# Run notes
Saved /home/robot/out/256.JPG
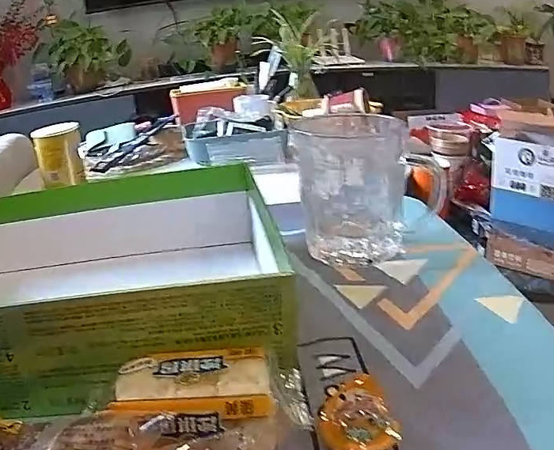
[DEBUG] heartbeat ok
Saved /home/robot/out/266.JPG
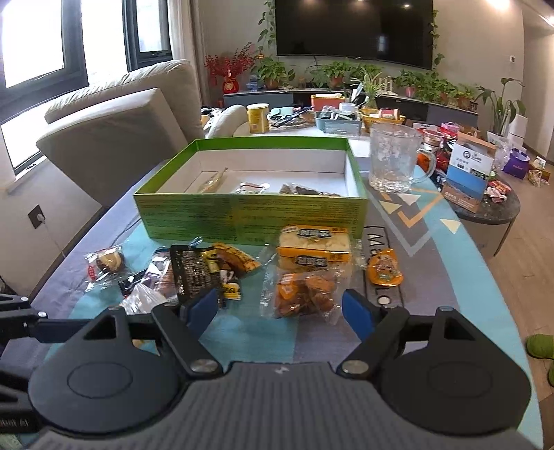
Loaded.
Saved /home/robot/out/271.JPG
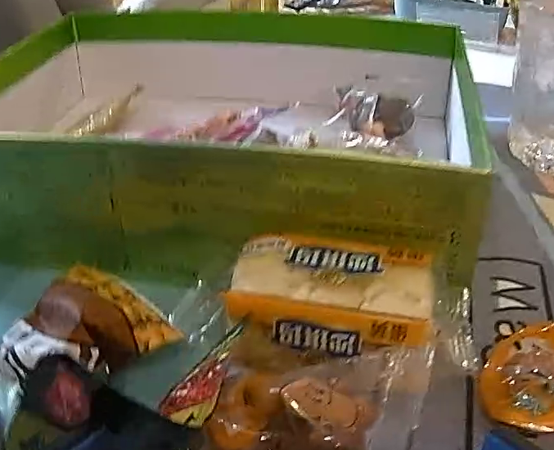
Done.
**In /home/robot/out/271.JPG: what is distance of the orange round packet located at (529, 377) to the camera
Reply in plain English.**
Approximately 0.2 m.

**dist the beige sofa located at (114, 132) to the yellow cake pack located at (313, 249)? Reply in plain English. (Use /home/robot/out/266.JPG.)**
~0.6 m

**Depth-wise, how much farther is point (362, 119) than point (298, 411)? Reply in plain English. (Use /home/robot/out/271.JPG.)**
By about 0.2 m.

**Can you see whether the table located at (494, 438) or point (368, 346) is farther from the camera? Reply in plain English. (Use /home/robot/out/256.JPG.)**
Looks like point (368, 346).

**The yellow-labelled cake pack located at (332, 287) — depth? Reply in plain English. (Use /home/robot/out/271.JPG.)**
About 0.2 m from the camera.

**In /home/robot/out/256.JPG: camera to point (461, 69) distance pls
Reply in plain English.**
Roughly 2.6 m from the viewpoint.

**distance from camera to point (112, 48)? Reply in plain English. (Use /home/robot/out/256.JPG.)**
I'd say 2.4 m.

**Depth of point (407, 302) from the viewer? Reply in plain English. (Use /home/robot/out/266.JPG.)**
It's 0.2 m away.

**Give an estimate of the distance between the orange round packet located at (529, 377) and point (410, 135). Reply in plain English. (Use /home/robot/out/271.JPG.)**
About 0.2 m apart.

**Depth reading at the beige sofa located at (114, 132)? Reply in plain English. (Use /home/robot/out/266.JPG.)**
Estimated at 0.5 m.

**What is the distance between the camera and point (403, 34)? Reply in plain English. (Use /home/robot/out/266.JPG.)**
1.7 m or so.

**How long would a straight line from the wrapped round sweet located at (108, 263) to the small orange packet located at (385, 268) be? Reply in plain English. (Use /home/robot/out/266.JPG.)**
Straight line: 0.3 m.

